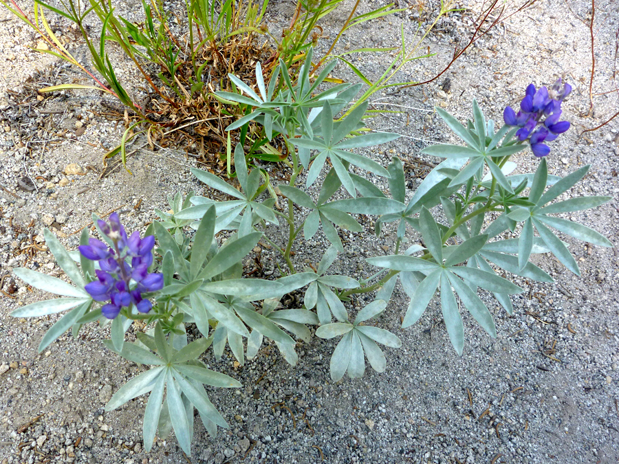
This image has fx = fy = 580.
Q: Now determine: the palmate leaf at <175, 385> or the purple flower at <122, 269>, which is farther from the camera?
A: The palmate leaf is further.
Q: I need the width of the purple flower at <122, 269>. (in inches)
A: Probably around 2.0 in.
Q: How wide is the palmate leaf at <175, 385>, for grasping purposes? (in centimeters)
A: roughly 8.0 cm
